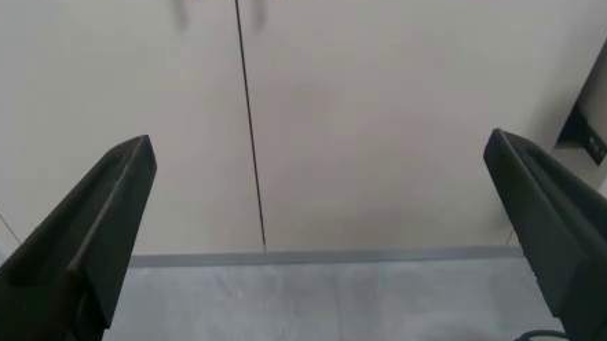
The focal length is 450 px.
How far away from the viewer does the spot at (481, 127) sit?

560 mm

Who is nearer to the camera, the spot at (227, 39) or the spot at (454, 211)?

The spot at (227, 39)

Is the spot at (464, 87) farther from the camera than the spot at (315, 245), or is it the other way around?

The spot at (315, 245)

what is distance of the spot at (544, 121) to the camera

560 mm

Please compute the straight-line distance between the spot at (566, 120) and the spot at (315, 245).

389 mm

